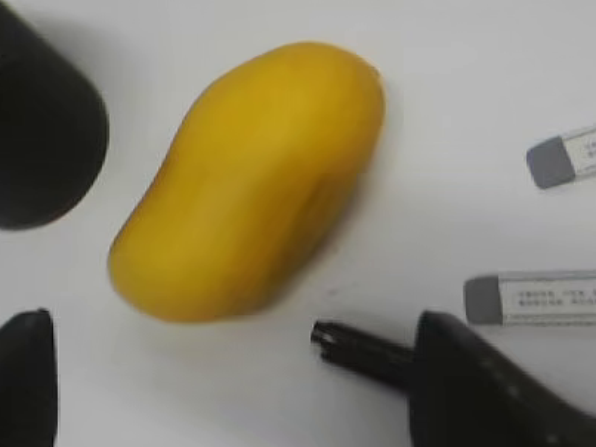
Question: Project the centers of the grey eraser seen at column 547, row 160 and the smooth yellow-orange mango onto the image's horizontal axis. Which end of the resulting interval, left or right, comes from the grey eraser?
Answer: Right.

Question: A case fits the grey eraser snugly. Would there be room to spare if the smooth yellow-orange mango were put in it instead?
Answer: No.

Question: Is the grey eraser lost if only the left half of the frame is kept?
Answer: Yes.

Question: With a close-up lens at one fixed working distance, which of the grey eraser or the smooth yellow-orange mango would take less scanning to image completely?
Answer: The grey eraser.

